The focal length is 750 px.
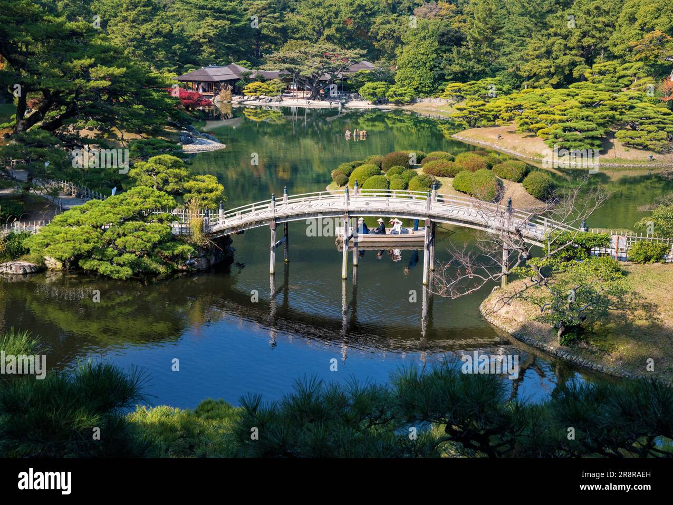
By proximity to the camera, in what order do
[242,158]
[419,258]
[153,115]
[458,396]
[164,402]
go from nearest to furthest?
[458,396] < [164,402] < [419,258] < [153,115] < [242,158]

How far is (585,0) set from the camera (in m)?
78.3

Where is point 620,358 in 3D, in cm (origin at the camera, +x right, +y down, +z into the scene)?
(919, 341, 2424)

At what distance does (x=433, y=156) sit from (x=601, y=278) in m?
25.4

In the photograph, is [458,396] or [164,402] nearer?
[458,396]

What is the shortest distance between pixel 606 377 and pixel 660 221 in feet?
27.3

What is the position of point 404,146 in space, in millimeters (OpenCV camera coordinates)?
(5882, -9201, 64954)

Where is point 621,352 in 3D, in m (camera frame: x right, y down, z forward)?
(9.26, 3.26, 24.39)

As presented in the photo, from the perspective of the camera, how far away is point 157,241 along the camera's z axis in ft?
107

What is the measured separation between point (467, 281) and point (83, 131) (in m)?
43.2

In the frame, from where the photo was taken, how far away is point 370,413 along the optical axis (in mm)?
12275

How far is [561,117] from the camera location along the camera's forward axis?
199ft

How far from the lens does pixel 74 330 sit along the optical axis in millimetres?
27254

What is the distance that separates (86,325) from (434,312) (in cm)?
1329

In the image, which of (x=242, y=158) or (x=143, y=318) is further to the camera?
(x=242, y=158)

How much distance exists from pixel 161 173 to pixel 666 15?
2141 inches

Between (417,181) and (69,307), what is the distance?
76.0 ft

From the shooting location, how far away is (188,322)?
28.5 m

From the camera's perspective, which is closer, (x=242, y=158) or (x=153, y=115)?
(x=153, y=115)

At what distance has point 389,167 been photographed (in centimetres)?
4932

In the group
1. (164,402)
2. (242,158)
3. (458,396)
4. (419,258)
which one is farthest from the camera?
(242,158)

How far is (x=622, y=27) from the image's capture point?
72.9 m

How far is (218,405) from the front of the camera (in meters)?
19.7
